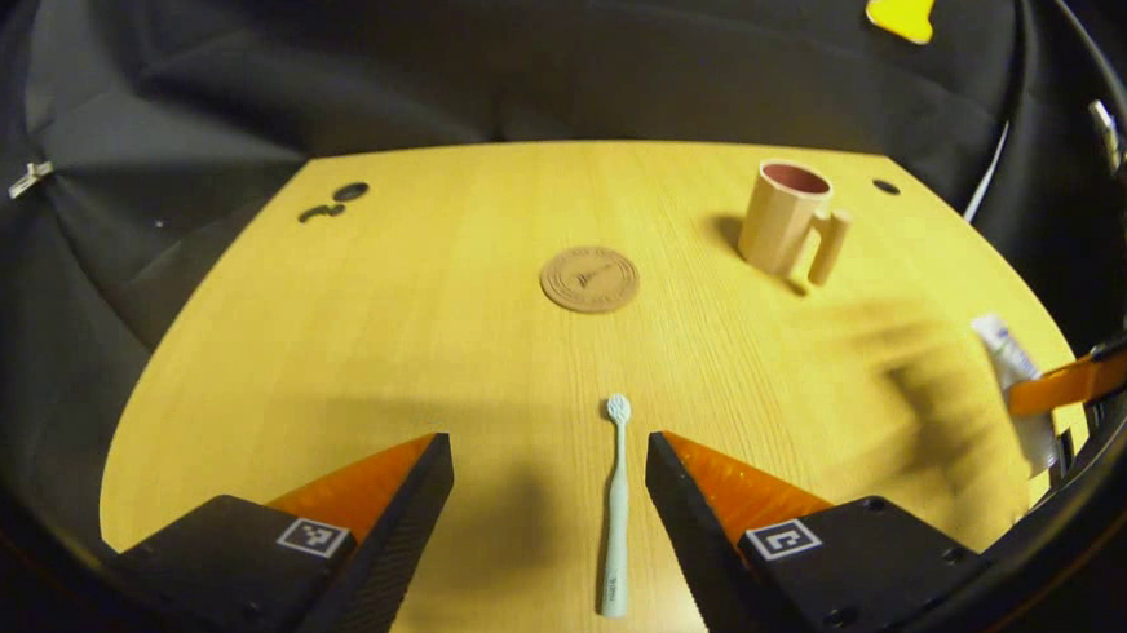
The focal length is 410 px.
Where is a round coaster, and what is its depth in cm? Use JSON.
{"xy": [589, 278], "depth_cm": 36.9}
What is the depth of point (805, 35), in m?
0.438
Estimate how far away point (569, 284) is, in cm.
36.1
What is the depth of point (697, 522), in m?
0.084
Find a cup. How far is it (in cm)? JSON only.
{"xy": [791, 194], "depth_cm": 31.1}
